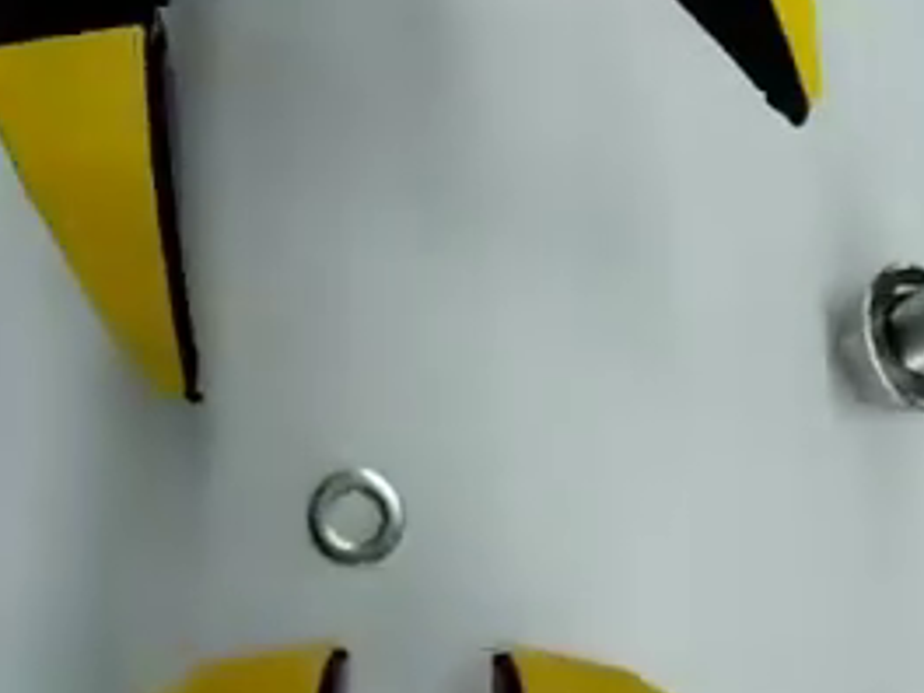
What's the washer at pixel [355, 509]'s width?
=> 1.9 cm.
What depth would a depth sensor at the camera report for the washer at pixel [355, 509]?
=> 14.6 cm.
